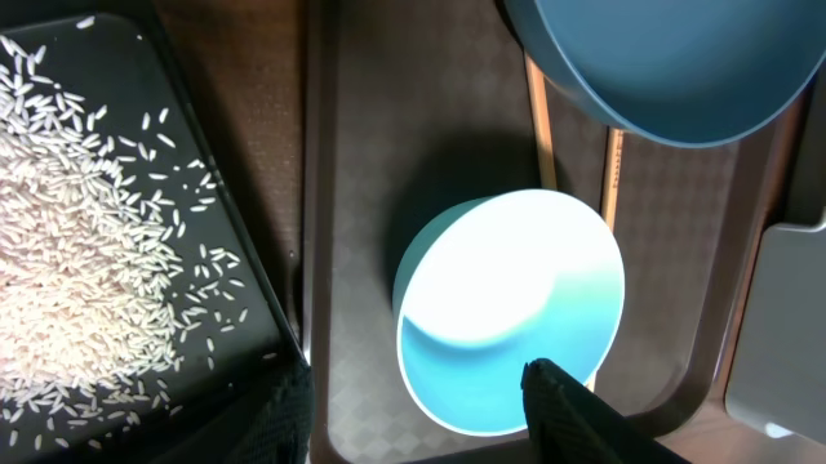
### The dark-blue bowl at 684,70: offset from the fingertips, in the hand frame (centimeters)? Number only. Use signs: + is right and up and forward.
+15.0, +5.2, +17.8

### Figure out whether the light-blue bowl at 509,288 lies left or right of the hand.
right

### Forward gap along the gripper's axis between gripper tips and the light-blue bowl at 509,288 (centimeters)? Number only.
12.9

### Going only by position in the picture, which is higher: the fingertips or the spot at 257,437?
the fingertips

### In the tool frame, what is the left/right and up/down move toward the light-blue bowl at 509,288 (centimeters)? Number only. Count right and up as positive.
+5.3, -6.1

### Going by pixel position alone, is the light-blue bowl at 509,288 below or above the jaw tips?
above

